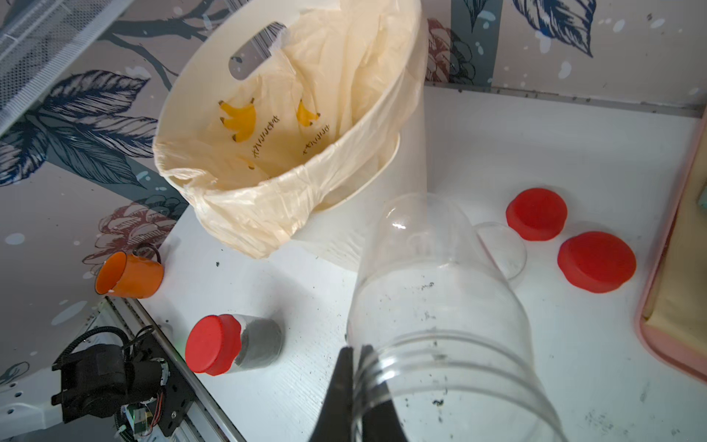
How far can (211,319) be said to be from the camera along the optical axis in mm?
334

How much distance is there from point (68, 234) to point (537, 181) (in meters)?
0.941

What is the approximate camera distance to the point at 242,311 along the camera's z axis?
1.590 ft

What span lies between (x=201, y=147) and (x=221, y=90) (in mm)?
91

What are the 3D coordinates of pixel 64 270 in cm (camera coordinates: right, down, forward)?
(-65.9, 11.0, 56.1)

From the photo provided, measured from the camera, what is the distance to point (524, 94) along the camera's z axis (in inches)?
18.73

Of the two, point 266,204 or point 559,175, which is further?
point 559,175

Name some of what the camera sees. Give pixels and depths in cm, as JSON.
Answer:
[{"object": "orange cup", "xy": [130, 275], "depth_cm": 52.7}]

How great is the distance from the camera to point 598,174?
36.9 cm

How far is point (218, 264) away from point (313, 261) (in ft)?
0.774

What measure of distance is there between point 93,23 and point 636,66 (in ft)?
2.987

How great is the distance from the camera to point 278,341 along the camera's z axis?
415 mm

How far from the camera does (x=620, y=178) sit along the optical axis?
357mm

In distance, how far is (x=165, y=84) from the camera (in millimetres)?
603

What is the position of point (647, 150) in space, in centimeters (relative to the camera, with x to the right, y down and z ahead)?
(42.6, -9.2, 35.9)

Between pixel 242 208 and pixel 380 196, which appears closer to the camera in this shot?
pixel 242 208

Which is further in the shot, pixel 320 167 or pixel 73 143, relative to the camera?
pixel 73 143

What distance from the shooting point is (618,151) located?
0.371 metres
